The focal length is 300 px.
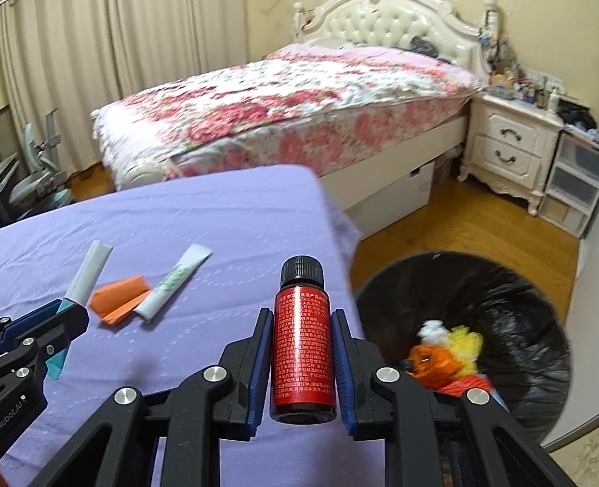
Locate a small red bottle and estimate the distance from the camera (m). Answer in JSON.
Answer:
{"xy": [301, 349], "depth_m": 0.099}

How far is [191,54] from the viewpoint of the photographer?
2.33 metres

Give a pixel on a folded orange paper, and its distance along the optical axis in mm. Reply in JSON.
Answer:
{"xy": [118, 299], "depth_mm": 220}

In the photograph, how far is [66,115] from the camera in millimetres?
1835

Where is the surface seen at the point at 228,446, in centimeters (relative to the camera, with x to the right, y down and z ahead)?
(-4.2, 11.7, 13.9)

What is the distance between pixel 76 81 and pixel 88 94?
18.3cm

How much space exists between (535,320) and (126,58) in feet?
9.90

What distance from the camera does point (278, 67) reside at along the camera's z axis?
1562mm

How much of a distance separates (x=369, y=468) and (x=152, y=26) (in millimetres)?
3090

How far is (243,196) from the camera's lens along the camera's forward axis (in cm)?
35.3

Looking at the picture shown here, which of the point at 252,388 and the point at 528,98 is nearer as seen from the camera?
the point at 252,388

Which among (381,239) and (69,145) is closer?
(381,239)

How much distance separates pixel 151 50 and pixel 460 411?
119.50 inches

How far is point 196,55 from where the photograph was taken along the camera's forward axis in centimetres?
238.0

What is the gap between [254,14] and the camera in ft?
8.16

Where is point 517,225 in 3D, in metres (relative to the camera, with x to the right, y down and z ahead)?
(1.121, -0.093, 1.230)

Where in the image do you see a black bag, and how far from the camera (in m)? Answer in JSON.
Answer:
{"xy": [520, 320], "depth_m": 0.291}

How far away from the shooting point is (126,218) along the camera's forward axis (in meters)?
0.34

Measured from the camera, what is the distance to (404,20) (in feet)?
5.12

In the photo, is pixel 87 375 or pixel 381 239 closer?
pixel 87 375
